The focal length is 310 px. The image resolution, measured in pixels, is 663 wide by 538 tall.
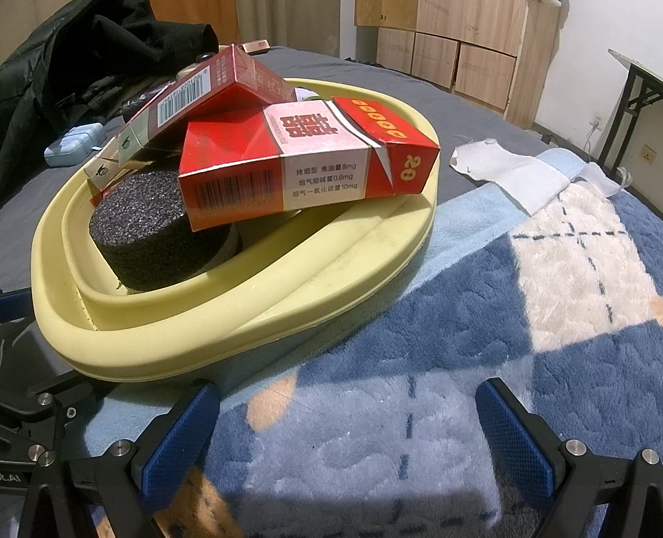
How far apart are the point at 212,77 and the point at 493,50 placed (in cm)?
189.3

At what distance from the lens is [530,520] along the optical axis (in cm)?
6.5

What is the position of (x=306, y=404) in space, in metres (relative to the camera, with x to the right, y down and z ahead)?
(-0.009, 0.048, 0.106)

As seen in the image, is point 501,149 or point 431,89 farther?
point 431,89

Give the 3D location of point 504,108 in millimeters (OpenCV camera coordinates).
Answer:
(962, -930, 1465)

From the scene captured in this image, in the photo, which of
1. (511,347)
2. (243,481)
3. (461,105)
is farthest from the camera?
(461,105)

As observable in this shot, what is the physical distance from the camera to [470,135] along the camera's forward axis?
261 mm

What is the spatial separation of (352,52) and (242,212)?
8.673ft

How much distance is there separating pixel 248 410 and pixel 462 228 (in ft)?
0.452

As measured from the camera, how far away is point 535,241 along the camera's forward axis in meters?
0.154

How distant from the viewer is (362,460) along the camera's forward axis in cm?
9.3

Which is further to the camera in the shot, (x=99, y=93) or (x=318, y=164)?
(x=99, y=93)

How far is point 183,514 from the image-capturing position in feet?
0.251

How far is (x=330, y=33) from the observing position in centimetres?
186.4

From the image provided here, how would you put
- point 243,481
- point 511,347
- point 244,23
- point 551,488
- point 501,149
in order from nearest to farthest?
point 551,488
point 243,481
point 511,347
point 501,149
point 244,23

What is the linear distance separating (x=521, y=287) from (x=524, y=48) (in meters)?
1.851

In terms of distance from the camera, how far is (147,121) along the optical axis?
0.122 meters

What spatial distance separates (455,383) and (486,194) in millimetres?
131

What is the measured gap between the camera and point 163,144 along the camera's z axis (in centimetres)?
12.3

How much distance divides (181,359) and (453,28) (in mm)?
2075

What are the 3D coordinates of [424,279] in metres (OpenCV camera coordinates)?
(0.042, 0.005, 0.141)

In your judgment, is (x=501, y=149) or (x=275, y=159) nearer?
(x=275, y=159)

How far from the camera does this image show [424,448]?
0.094 meters
